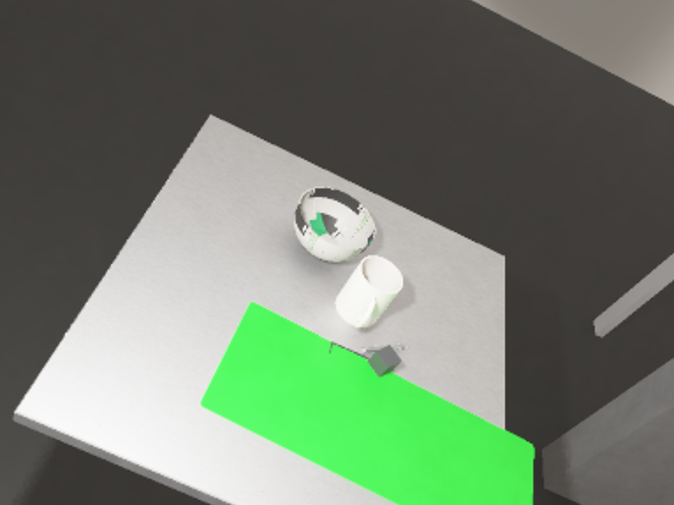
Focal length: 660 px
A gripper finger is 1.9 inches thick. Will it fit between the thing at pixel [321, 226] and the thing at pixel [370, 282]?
No
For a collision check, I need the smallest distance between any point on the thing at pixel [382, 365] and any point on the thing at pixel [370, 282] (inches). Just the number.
1.8
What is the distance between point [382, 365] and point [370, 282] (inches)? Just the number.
6.5
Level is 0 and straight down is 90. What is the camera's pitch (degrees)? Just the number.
41
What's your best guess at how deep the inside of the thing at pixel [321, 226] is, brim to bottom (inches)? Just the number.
2.8
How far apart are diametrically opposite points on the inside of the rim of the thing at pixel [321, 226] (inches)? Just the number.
5.8
